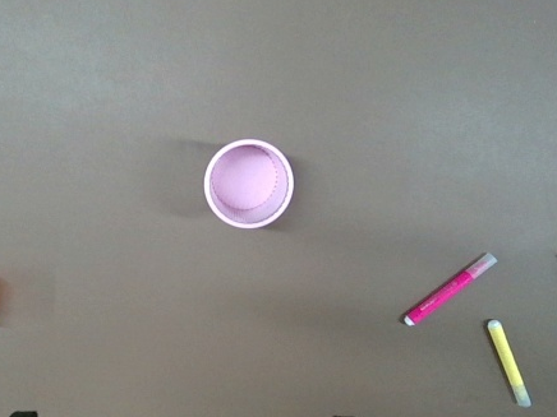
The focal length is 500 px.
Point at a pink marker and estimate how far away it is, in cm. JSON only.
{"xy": [463, 279], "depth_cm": 62.2}
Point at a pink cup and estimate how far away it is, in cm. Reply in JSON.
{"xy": [247, 180], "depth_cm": 59.4}
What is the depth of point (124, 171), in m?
0.597
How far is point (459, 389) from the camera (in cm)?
66.2
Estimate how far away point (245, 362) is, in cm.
65.4
